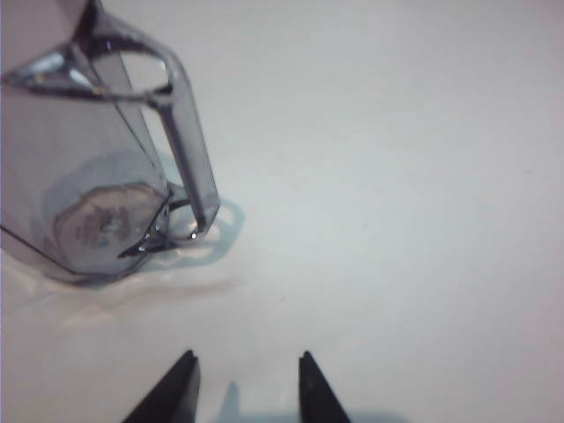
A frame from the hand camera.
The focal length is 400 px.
Q: what depth is the surface at (199, 121) at
Give it in meters. Answer in JSON.
A: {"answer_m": 0.248}
Q: what depth is the surface at (9, 388) at
Give it in meters. Answer in JSON.
A: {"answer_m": 0.153}
Q: what depth is the squared loop handle @ (189, 150) at
Give it in meters. Answer in JSON.
A: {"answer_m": 0.132}
